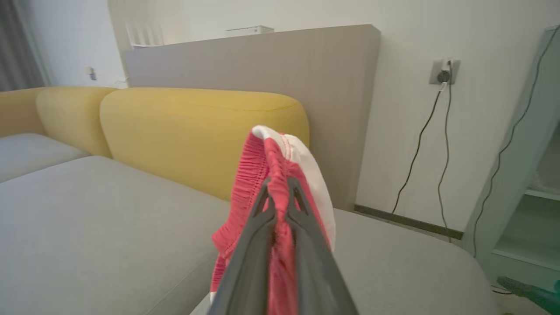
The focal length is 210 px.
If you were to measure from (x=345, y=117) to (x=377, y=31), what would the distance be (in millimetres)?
345

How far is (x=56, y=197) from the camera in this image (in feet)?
2.391

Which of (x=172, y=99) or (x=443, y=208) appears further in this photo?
(x=443, y=208)

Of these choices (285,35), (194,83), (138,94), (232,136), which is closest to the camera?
(232,136)

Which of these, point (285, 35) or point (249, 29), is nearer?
point (285, 35)

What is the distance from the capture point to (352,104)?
2.531 ft

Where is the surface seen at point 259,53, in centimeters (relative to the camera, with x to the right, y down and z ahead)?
(-8.7, -47.1, 88.1)

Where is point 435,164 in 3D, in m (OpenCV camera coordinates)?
(0.695, -0.011, 0.941)

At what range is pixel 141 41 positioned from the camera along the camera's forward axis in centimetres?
140.9

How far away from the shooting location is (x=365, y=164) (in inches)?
43.20

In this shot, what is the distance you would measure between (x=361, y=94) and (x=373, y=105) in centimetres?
26.7

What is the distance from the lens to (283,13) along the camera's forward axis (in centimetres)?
102.5

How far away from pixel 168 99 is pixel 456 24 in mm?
1135

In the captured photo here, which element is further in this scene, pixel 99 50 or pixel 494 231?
pixel 99 50

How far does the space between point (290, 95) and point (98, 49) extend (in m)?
1.572

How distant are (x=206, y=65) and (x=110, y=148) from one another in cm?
76.8

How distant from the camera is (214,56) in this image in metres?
1.003

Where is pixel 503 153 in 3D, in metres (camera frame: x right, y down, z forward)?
(0.843, -0.049, 0.769)

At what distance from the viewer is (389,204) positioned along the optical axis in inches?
43.79

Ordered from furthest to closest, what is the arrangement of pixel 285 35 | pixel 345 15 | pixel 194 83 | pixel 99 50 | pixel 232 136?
1. pixel 99 50
2. pixel 194 83
3. pixel 345 15
4. pixel 285 35
5. pixel 232 136

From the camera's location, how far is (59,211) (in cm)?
65.6

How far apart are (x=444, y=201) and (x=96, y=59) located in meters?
2.428

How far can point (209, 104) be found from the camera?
29.93 inches
